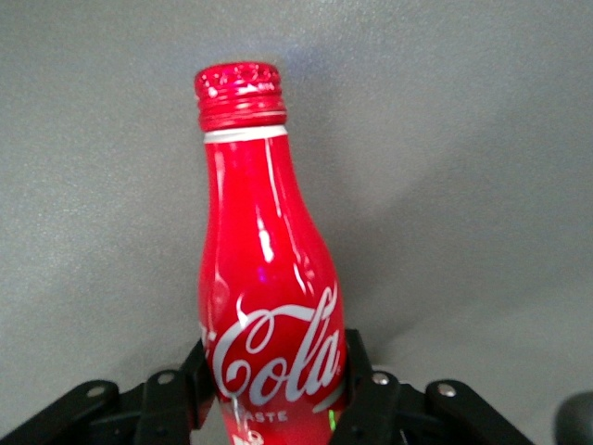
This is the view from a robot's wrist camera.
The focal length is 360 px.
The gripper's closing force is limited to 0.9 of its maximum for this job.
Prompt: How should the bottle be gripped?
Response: Hold it firmly but gently around the body so that it doesn't dent or slip.

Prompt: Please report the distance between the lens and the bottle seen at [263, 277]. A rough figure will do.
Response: 4 inches

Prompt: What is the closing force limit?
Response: 0.9 of its maximum

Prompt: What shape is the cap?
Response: The cap is a short cylinder with a flat, round top.

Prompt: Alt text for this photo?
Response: A red Coca-Cola bottle between black gripper fingers against a plain grey surface.

